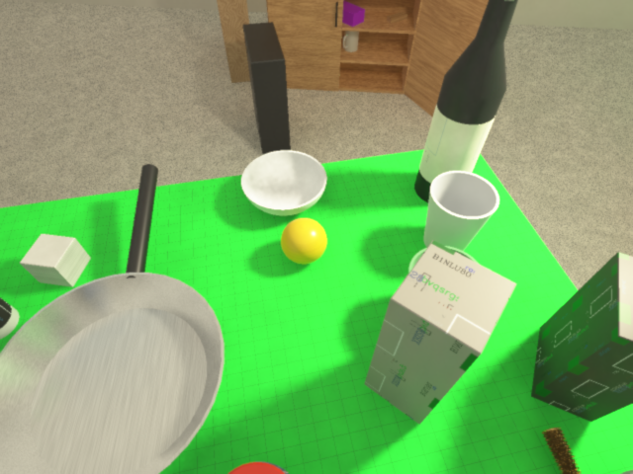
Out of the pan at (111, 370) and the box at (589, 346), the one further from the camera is the pan.
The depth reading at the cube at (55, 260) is 49 centimeters.
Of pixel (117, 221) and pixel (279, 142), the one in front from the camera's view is pixel (117, 221).
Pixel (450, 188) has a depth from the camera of 53 centimeters.
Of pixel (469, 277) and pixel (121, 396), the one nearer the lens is pixel (469, 277).
